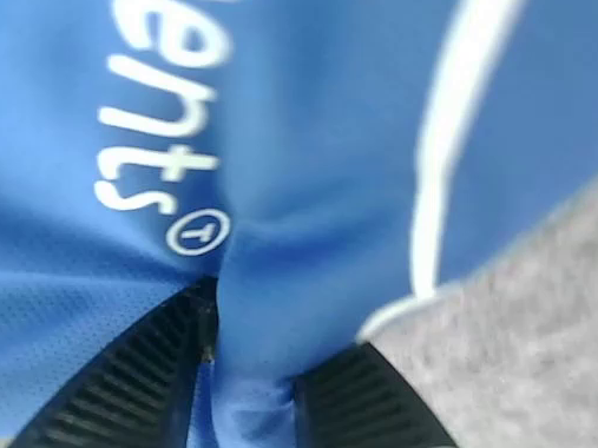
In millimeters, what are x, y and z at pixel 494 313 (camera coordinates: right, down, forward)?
(52, 24, 144)

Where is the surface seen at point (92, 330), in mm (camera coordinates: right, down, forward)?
(-48, 25, 124)

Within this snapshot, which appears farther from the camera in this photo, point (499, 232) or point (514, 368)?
point (514, 368)

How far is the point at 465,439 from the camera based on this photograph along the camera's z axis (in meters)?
0.197

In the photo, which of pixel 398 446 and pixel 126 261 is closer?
pixel 398 446

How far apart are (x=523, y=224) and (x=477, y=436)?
113 mm

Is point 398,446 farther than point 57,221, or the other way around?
point 57,221

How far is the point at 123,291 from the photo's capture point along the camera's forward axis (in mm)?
120

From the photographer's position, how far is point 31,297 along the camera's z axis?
117 mm

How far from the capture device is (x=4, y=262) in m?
0.111

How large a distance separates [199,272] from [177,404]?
0.034 meters

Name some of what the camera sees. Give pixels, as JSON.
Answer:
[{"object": "blue shirt", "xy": [283, 106]}]

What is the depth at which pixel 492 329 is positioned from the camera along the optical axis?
149 mm

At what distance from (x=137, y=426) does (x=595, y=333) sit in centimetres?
13.1

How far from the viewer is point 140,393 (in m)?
0.094

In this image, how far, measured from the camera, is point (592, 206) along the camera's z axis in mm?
118

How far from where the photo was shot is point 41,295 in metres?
0.117

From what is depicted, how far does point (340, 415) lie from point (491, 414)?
0.115m
